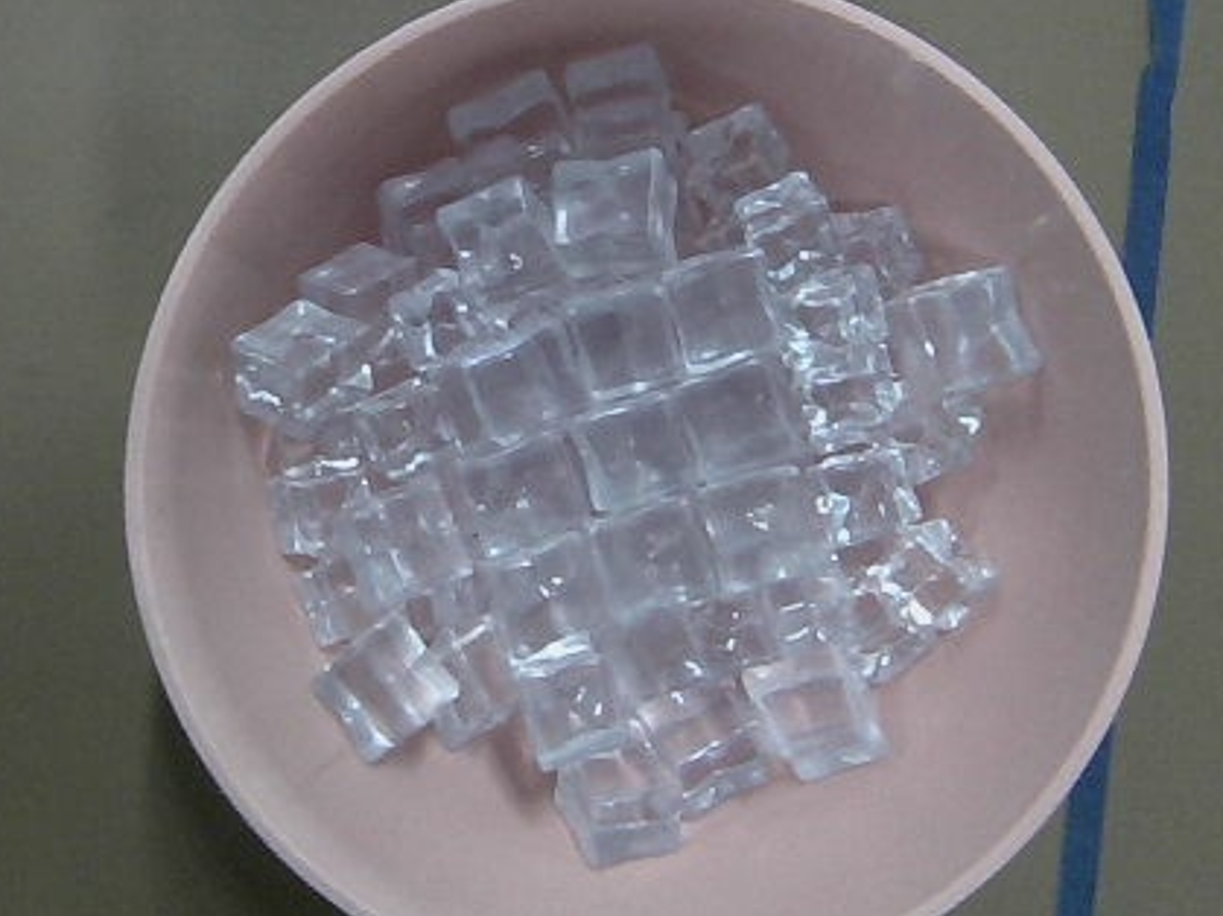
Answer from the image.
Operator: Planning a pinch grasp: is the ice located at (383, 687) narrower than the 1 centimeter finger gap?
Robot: No
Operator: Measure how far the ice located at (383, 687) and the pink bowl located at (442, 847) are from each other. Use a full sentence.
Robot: The estimated distance from the pink bowl located at (442, 847) to the ice located at (383, 687) is 3.7 centimeters.
